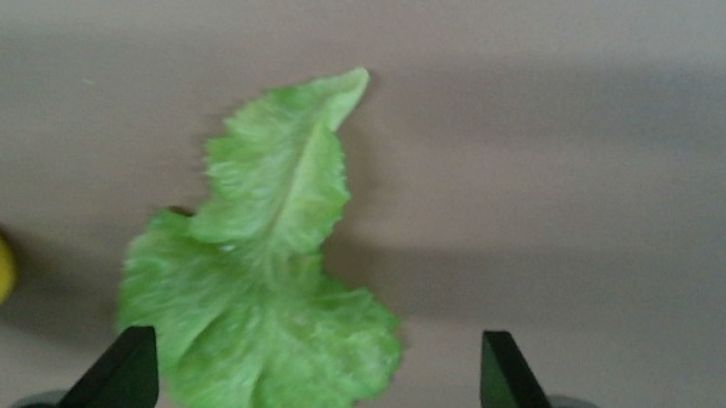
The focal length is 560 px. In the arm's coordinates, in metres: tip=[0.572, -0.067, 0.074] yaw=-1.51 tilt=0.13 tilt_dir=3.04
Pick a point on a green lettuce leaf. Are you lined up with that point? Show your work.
Green lettuce leaf: pixel (265, 340)
Going straight down, the gripper lands at: (336, 240)
Offset right in the image ~ -0.029 m
Offset up in the image ~ -0.039 m
Image right, in the arm's axes = (cos(yaw), sin(yaw)) = (cos(-1.51), sin(-1.51)) = (0.061, -0.998)
Image up, in the arm's axes = (-sin(yaw), cos(yaw)) = (0.998, 0.061)
Move = offset right * image right + offset up * image up = -0.029 * (0.061, -0.998) + (-0.039) * (0.998, 0.061) = (-0.041, 0.027) m
Goal = tip + move = (0.572, -0.067) + (-0.041, 0.027) = (0.531, -0.040) m
Length of the move = sqrt((-0.041)**2 + 0.027**2) = 0.049 m
Lined up (within 0.02 m)? 0.049 >= 0.02, so no
